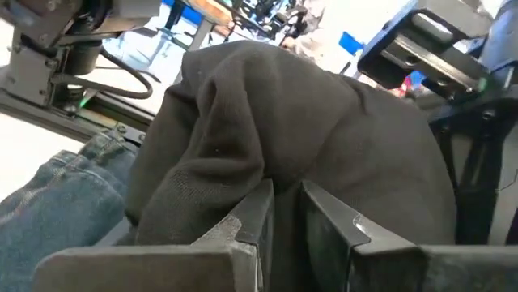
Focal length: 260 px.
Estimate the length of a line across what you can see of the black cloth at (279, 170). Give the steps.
True size ≈ 15.4 cm
Opposite edges: (150, 125), (453, 231)
Size in pixels = sqrt((453 - 150)^2 + (231 - 125)^2) = 321 px
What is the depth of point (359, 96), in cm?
12.6
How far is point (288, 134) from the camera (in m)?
0.104
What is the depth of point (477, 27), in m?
0.131
